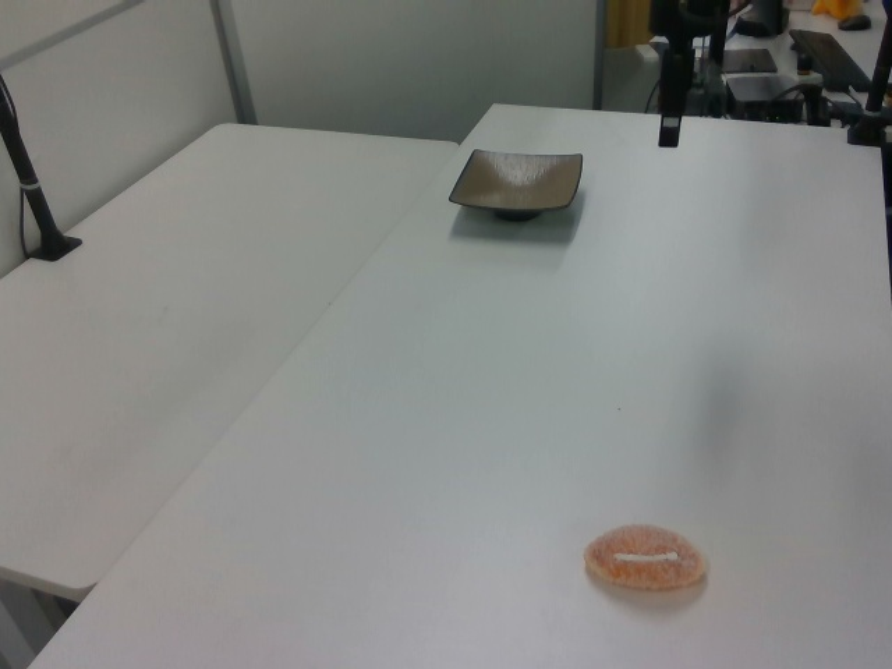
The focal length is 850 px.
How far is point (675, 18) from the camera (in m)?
0.902
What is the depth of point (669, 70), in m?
0.899
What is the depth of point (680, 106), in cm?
91.1
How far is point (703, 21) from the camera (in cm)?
90.2
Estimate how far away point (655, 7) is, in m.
0.914
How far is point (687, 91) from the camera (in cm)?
93.1
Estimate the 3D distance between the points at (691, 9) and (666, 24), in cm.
2.9
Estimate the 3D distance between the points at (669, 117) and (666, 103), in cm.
2.5
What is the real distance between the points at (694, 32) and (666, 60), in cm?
4.7
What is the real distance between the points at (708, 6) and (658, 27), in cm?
5.4
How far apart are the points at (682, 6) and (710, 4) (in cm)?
3.1
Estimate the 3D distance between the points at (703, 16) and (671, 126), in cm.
11.6
